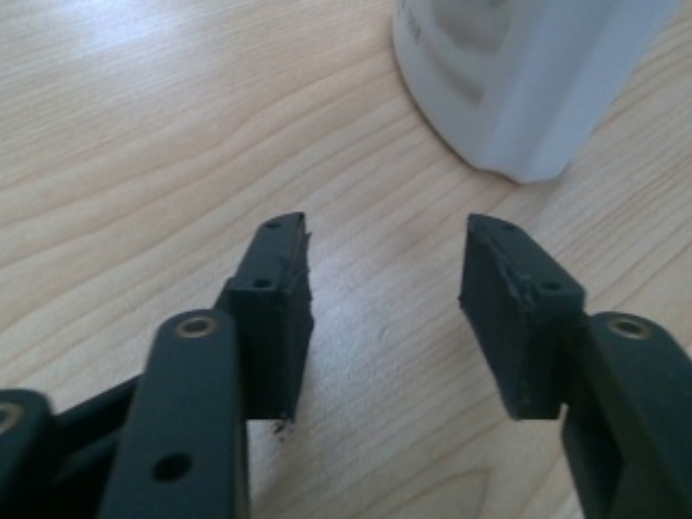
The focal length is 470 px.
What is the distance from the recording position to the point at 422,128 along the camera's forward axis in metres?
0.162

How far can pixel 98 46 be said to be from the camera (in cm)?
17.0

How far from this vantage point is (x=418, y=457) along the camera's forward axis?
0.371ft

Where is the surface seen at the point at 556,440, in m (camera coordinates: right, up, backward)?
(0.053, -0.046, -0.117)

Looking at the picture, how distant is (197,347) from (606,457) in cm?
6.3

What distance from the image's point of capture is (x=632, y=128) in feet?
0.555

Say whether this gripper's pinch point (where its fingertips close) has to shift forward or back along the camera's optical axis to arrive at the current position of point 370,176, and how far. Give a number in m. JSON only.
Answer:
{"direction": "forward", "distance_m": 0.040}

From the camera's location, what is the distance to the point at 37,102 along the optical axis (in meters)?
0.156

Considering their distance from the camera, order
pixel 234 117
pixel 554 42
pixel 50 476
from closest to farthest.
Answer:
1. pixel 50 476
2. pixel 554 42
3. pixel 234 117

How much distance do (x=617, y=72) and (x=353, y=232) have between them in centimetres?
8.1

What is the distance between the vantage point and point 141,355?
12.0cm

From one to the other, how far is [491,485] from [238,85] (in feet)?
0.482

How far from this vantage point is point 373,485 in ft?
0.359

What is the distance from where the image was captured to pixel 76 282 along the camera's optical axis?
0.128 m

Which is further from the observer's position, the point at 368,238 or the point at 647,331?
the point at 368,238

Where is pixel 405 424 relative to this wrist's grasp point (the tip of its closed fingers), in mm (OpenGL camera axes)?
(2, -39, -5)

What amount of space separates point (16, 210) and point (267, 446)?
10.0cm

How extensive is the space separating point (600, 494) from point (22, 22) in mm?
224

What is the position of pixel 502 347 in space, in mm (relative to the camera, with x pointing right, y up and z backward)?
(30, -17, -88)

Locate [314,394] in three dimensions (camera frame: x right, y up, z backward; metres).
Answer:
(-0.008, -0.034, -0.119)

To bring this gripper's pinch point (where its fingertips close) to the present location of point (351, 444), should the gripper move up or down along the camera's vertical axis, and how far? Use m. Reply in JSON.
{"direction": "down", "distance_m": 0.043}

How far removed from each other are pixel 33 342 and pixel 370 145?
0.112m

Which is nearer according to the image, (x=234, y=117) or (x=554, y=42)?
(x=554, y=42)

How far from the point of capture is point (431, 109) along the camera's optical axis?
15.8 centimetres

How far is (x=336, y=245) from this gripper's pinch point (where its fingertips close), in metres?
0.032

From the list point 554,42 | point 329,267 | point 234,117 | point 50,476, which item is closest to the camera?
point 50,476
